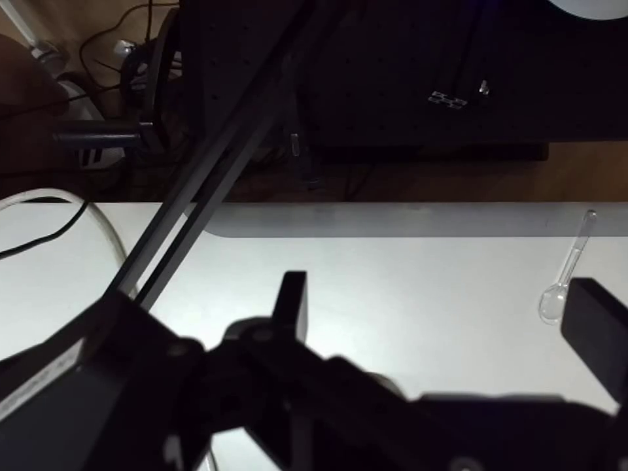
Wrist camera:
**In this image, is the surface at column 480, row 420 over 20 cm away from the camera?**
No.

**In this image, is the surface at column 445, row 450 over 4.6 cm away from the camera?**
Yes.

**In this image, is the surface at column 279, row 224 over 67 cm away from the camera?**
No.

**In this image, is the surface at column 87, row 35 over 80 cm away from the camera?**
Yes.

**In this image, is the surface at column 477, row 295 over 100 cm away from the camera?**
No.

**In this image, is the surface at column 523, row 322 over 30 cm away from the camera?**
Yes.

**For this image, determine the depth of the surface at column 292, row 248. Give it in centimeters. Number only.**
49.1

